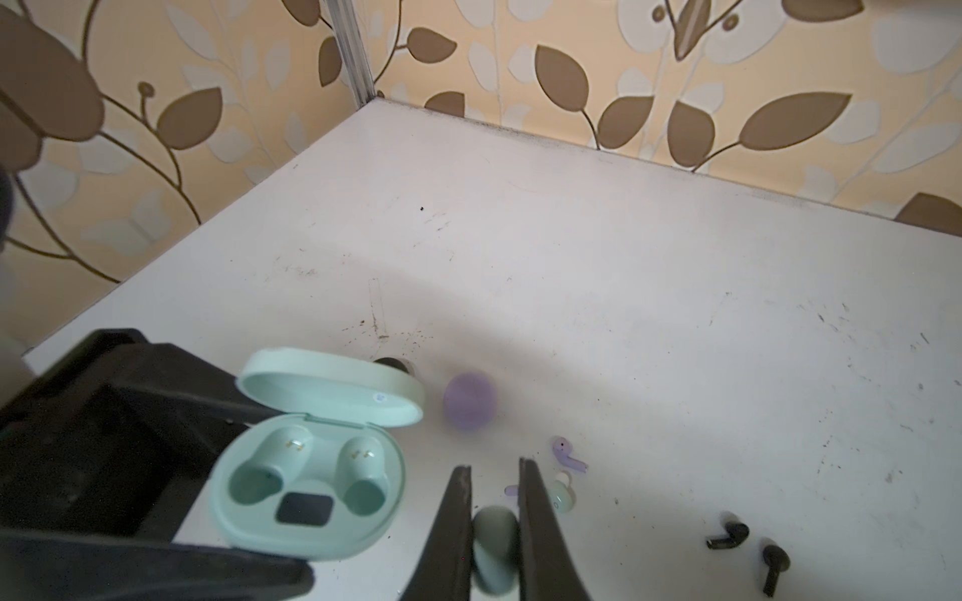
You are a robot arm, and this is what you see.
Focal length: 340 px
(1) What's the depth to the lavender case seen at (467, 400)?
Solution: ~30.7cm
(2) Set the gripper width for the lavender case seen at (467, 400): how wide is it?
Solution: ~4.9cm
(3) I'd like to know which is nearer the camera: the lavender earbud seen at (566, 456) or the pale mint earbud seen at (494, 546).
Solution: The pale mint earbud
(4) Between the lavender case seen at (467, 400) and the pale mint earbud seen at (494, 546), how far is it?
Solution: ~23.4cm
